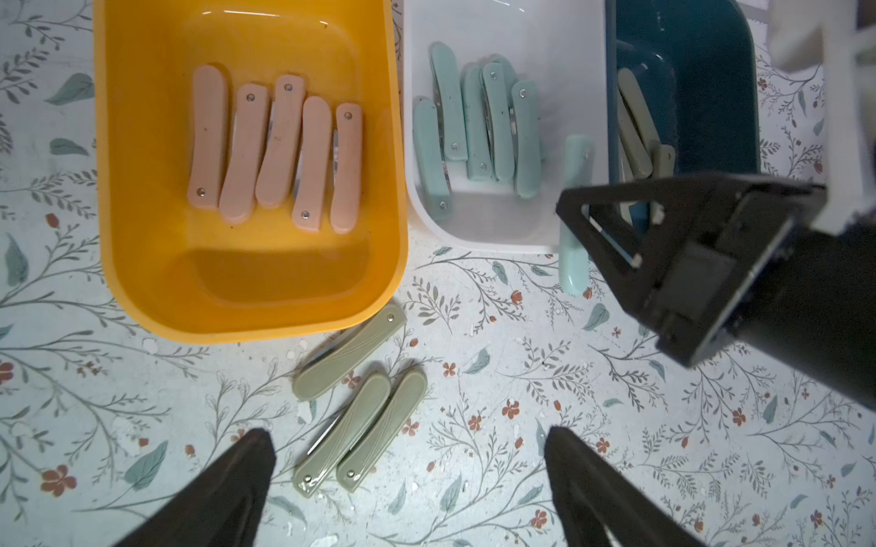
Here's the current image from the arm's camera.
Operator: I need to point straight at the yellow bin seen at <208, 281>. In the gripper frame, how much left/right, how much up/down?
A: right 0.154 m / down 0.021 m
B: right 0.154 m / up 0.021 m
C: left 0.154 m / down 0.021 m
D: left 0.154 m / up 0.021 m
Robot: C
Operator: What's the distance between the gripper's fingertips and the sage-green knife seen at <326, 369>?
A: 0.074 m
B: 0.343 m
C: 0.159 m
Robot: C
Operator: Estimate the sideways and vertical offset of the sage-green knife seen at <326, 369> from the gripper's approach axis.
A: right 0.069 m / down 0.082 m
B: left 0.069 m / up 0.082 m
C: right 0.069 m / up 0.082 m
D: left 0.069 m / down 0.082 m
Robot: D
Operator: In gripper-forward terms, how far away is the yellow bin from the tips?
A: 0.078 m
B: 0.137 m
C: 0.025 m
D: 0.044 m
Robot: B
